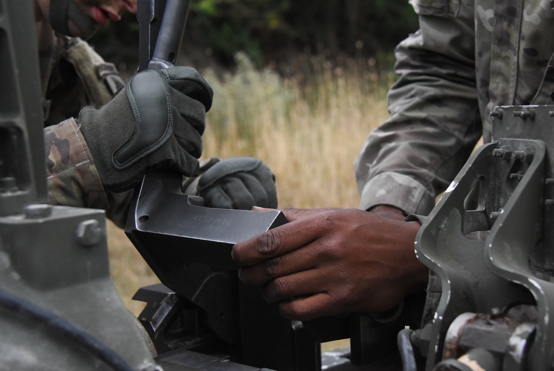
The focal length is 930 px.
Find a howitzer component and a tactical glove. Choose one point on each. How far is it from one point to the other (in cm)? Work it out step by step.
Howitzer component: at (187, 229), depth ≈ 77.5 cm
Tactical glove: at (148, 126), depth ≈ 80.4 cm
Offset in the image plane ≈ 9.5 cm
Depth offset = 80.4 - 77.5 = 2.9 cm
Distance = sqrt(offset in the image plane^2 + depth offset^2) = sqrt(9.5^2 + 2.9^2) = 9.9 cm
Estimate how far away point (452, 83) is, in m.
1.03
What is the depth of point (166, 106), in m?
0.81
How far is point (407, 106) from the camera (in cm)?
102.9
